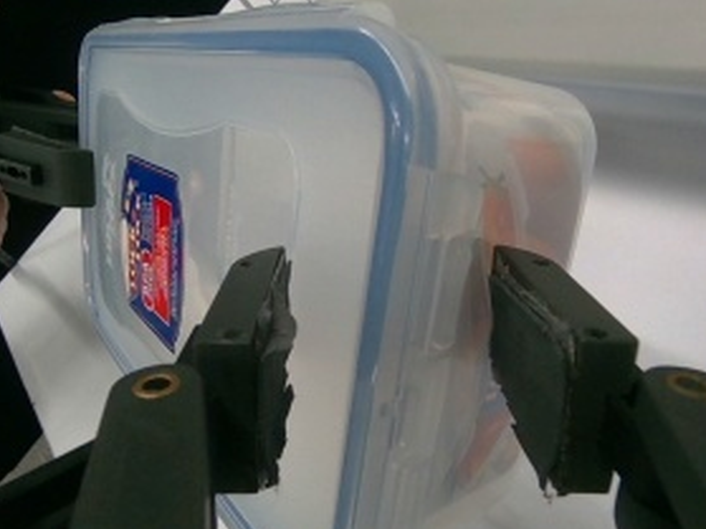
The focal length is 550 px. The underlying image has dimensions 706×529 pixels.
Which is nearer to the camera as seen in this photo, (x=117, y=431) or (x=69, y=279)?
(x=117, y=431)

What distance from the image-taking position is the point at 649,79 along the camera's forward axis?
0.21 m

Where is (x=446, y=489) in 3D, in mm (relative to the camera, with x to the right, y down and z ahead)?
(18, 44, 108)

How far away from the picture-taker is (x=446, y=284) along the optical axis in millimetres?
90

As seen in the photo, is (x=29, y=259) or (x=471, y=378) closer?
(x=471, y=378)

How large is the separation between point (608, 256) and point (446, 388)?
0.421 ft

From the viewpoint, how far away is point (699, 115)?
8.00 inches

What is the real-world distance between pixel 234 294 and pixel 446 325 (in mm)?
36

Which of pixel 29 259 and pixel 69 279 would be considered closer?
pixel 69 279

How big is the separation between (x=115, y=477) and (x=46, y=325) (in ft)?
1.37

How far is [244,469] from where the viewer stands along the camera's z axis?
7.3 centimetres

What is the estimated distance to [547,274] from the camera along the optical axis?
9.0cm

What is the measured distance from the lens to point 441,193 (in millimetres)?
82

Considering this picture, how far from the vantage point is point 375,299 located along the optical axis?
0.276 ft

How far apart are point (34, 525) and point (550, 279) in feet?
0.25

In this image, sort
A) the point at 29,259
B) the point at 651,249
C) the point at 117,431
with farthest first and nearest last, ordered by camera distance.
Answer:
the point at 29,259 → the point at 651,249 → the point at 117,431

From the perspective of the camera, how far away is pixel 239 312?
0.08m

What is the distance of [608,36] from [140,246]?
0.683 ft

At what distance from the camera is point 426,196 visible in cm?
8.0

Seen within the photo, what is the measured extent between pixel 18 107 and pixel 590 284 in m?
0.26

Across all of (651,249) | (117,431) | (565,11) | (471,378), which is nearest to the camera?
(117,431)

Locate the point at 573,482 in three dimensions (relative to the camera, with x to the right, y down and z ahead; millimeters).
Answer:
(30, 30, 76)

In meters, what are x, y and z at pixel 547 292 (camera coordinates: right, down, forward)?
(0.029, 0.004, 0.084)
